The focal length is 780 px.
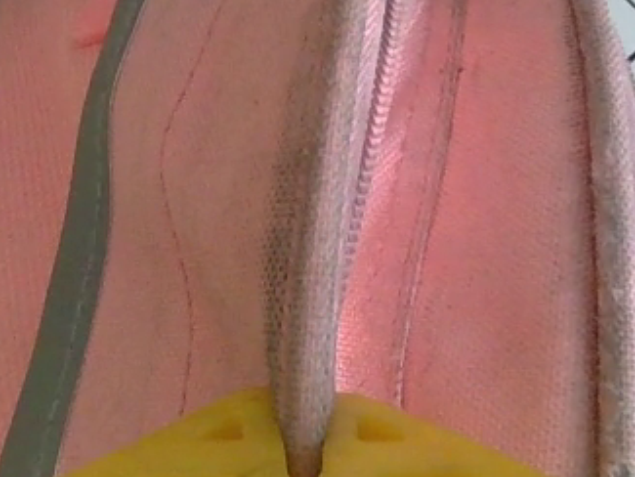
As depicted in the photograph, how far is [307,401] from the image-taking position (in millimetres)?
82

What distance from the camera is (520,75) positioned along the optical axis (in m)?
0.12

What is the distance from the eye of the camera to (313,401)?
0.08 meters

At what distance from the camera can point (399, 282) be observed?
116 mm

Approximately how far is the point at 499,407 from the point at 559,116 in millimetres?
43

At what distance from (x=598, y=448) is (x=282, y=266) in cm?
4.4

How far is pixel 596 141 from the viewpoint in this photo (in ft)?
0.36

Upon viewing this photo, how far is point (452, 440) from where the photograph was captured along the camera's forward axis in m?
0.08

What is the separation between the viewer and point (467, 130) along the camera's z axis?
12.3cm

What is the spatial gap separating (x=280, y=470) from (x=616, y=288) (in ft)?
0.17

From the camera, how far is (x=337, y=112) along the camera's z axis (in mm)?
91

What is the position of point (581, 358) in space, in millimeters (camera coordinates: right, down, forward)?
(33, 15, 101)

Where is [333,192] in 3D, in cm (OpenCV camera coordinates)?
(0.2, -0.5, 8.9)

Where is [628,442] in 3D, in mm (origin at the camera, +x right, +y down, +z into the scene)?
(36, 24, 95)

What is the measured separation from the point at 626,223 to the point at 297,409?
5.1cm

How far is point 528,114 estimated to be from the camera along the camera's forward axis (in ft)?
0.39
